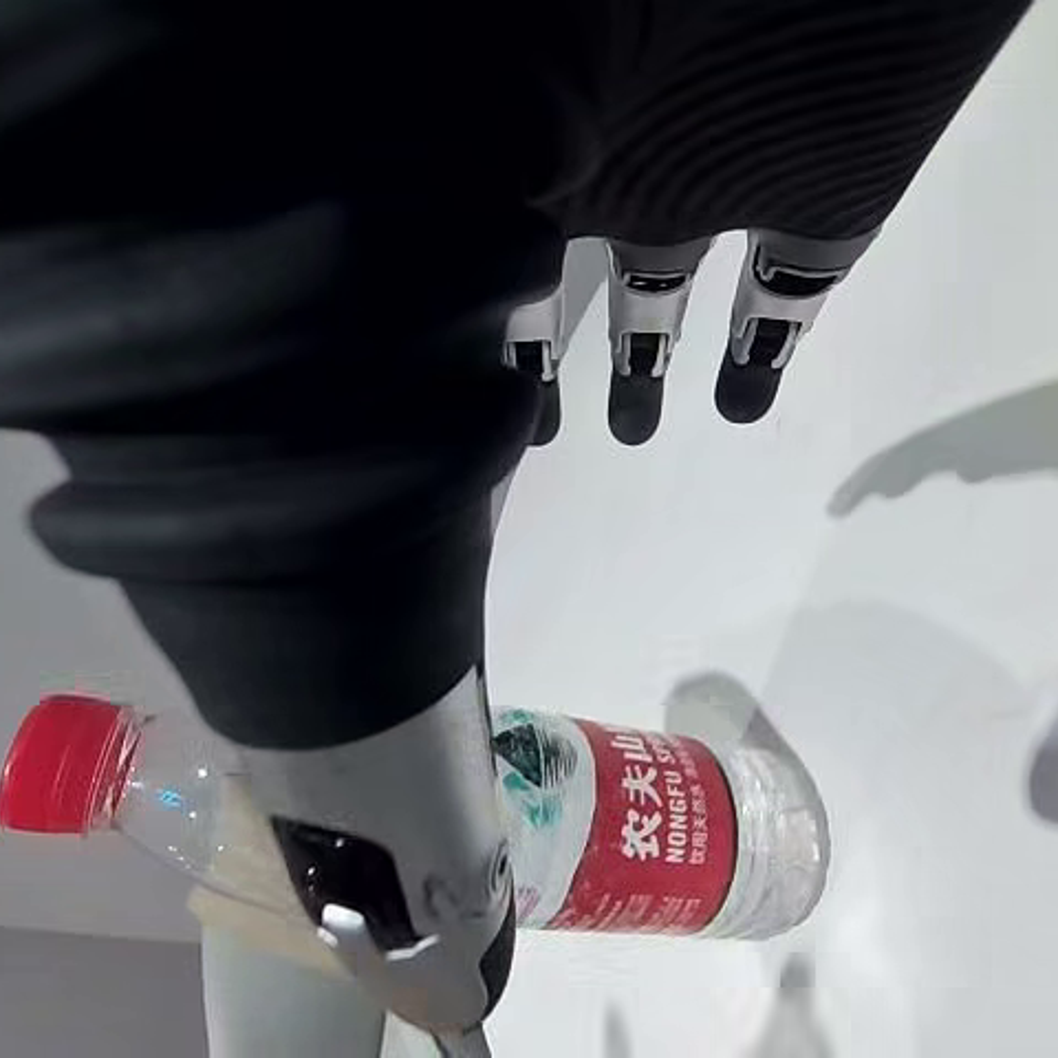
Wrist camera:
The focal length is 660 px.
Tell me how far into the scene the lid sits, measured from the camera. -> 15 cm
Tell me how far into the scene the bottle sits, measured from the camera. -> 17 cm
How wide is the lid, so I know how far to open the claw? -> 3 cm
